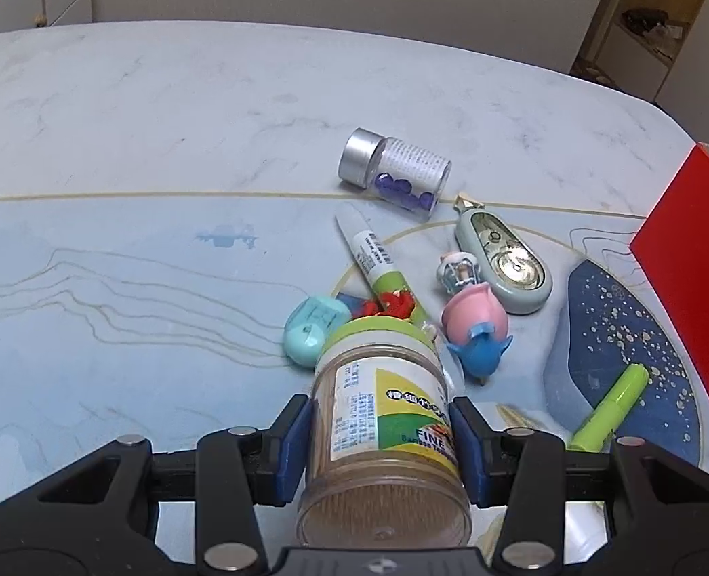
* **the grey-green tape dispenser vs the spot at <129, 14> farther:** the spot at <129, 14>
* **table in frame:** yep
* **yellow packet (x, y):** not found
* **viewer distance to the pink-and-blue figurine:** 240 mm
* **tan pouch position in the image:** not in this picture
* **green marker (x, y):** <613, 407>
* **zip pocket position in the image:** not in the image
